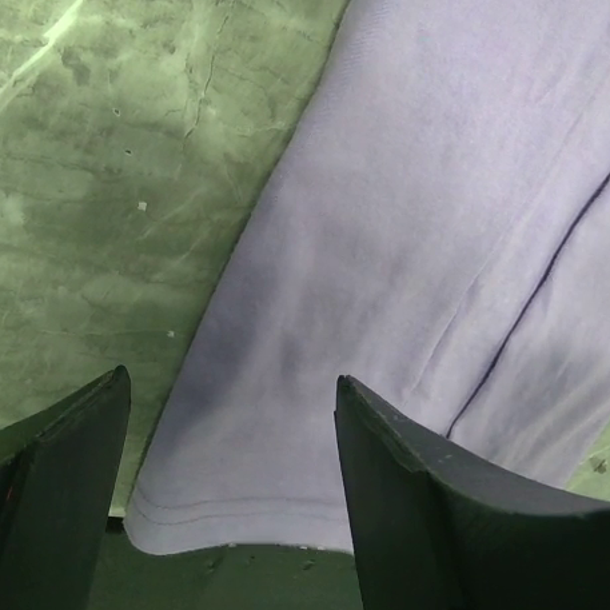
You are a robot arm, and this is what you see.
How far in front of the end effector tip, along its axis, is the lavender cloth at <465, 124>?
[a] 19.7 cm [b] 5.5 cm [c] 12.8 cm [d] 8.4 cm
[d] 8.4 cm
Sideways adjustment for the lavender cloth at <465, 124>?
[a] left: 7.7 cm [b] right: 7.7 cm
[b] right: 7.7 cm
